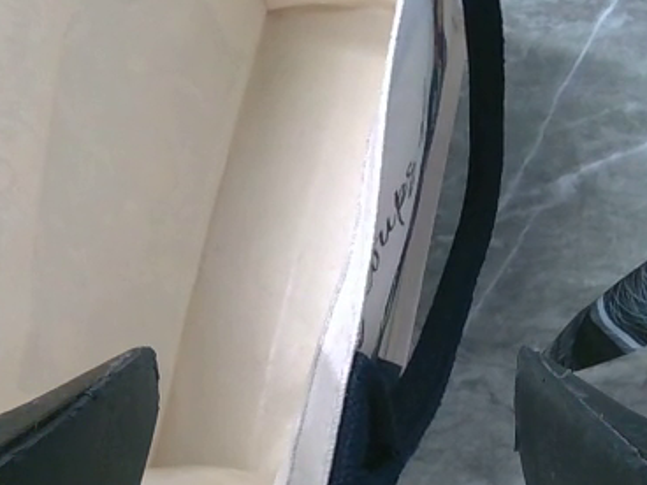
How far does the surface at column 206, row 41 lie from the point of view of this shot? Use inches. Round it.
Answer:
The surface at column 206, row 41 sits about 16 in away.
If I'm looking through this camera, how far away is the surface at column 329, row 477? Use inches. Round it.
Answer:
It's 6 in away.
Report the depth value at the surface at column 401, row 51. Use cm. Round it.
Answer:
Roughly 17 cm.
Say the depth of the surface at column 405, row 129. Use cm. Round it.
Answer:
18 cm from the camera.
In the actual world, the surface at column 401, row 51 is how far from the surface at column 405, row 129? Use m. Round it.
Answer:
They're about 0.02 m apart.
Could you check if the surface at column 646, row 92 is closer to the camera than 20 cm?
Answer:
No.
